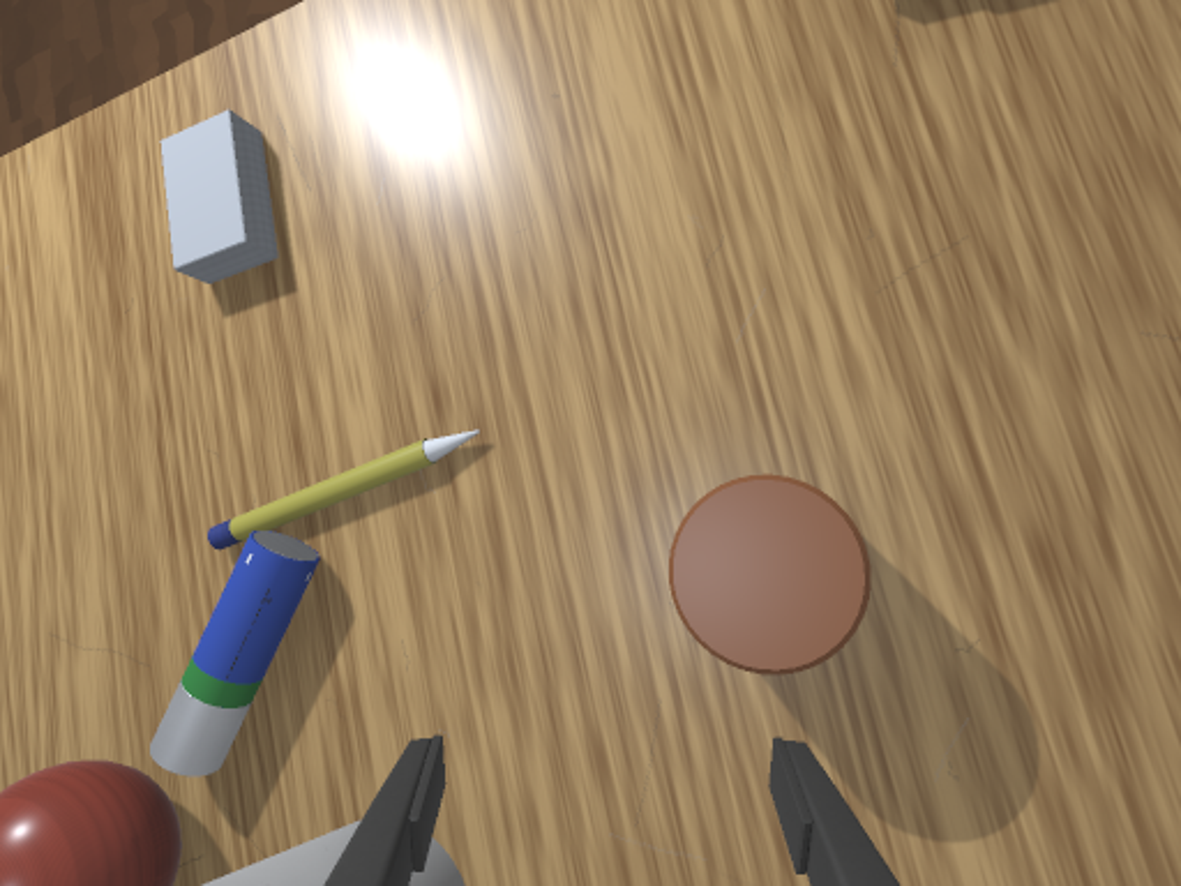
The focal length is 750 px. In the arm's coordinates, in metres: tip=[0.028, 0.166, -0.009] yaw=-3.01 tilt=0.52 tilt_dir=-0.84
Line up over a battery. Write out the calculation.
Battery: at (234, 654)
Going straight down, the gripper lands at: (678, 688)
Gap right in the image ~ -0.124 m
Gap up in the image ~ 0.004 m
Image right, in the arm's axes = (cos(yaw), sin(yaw)) = (cos(-3.01), sin(-3.01)) = (-0.991, -0.131)
Image up, in the arm's axes = (-sin(yaw), cos(yaw)) = (0.131, -0.991)
Move = gap right * image right + gap up * image up = -0.124 * (-0.991, -0.131) + 0.004 * (0.131, -0.991) = (0.123, 0.012) m
New position = tip + move = (0.028, 0.166) + (0.123, 0.012) = (0.151, 0.178) m
Distance to move = sqrt(0.123**2 + 0.012**2) = 0.124 m
Already lined up (within 0.02 m)? 0.124 >= 0.02, so no
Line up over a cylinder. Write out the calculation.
Cylinder: at (769, 575)
Going straight down, the gripper lands at: (678, 688)
Gap right in the image ~ 0.026 m
Gap up in the image ~ 0.031 m
Image right, in the arm's axes = (cos(yaw), sin(yaw)) = (cos(-3.01), sin(-3.01)) = (-0.991, -0.131)
Image up, in the arm's axes = (-sin(yaw), cos(yaw)) = (0.131, -0.991)
Move = gap right * image right + gap up * image up = 0.026 * (-0.991, -0.131) + 0.031 * (0.131, -0.991) = (-0.022, -0.034) m
New position = tip + move = (0.028, 0.166) + (-0.022, -0.034) = (0.006, 0.132) m
Distance to move = sqrt((-0.022)**2 + (-0.034)**2) = 0.040 m
Already lined up (within 0.02 m)? 0.040 >= 0.02, so no
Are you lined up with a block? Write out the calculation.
Block: at (217, 199)
Going straight down, the gripper lands at: (678, 688)
Gap right in the image ~ -0.145 m
Gap up in the image ~ 0.144 m
Image right, in the arm's axes = (cos(yaw), sin(yaw)) = (cos(-3.01), sin(-3.01)) = (-0.991, -0.131)
Image up, in the arm's axes = (-sin(yaw), cos(yaw)) = (0.131, -0.991)
Move = gap right * image right + gap up * image up = -0.145 * (-0.991, -0.131) + 0.144 * (0.131, -0.991) = (0.163, -0.124) m
New position = tip + move = (0.028, 0.166) + (0.163, -0.124) = (0.191, 0.042) m
Distance to move = sqrt(0.163**2 + (-0.124)**2) = 0.205 m
Lined up (within 0.02 m)? 0.205 >= 0.02, so no
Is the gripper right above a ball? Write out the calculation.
Ball: at (88, 829)
Going straight down, the gripper lands at: (678, 688)
Gap right in the image ~ -0.148 m
Gap up in the image ~ -0.039 m
Image right, in the arm's axes = (cos(yaw), sin(yaw)) = (cos(-3.01), sin(-3.01)) = (-0.991, -0.131)
Image up, in the arm's axes = (-sin(yaw), cos(yaw)) = (0.131, -0.991)
Move = gap right * image right + gap up * image up = -0.148 * (-0.991, -0.131) + (-0.039) * (0.131, -0.991) = (0.142, 0.058) m
New position = tip + move = (0.028, 0.166) + (0.142, 0.058) = (0.170, 0.224) m
Distance to move = sqrt(0.142**2 + 0.058**2) = 0.153 m
Lined up (within 0.02 m)? 0.153 >= 0.02, so no
